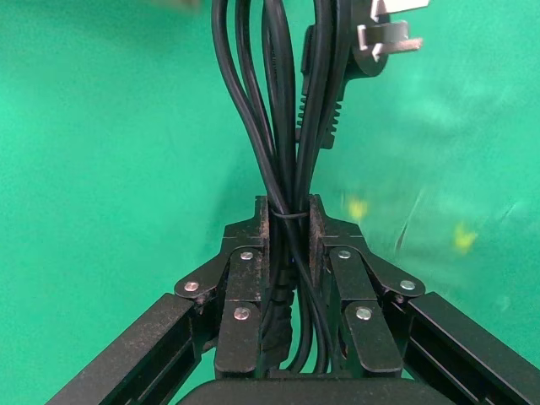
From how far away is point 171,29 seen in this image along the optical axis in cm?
25.6

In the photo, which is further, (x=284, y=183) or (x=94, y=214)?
(x=94, y=214)

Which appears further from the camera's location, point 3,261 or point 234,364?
point 3,261

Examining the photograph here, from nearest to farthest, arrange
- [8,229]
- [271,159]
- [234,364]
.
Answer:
1. [234,364]
2. [271,159]
3. [8,229]

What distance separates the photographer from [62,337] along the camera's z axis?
27.6cm

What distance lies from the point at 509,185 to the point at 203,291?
198mm

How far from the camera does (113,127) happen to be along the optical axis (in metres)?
0.266

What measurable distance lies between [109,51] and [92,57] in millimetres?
15

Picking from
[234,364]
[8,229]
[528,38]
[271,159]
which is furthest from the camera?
[8,229]

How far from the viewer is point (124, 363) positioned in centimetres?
8.3

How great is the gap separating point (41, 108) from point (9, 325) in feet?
0.569

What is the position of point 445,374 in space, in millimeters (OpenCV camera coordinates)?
(45, 45, 94)

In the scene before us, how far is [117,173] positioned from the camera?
26.5 centimetres

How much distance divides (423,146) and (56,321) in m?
0.292

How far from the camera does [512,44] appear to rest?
0.716 ft

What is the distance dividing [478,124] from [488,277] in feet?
0.302

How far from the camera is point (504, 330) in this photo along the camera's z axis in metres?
0.218

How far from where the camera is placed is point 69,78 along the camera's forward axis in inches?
10.78

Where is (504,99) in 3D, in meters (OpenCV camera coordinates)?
(0.139, -0.061, 0.218)

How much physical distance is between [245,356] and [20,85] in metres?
0.302

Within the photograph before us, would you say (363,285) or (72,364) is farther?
(72,364)

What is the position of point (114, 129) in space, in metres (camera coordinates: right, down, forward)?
(-0.113, -0.053, 0.266)

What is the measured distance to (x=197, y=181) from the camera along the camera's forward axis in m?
0.251
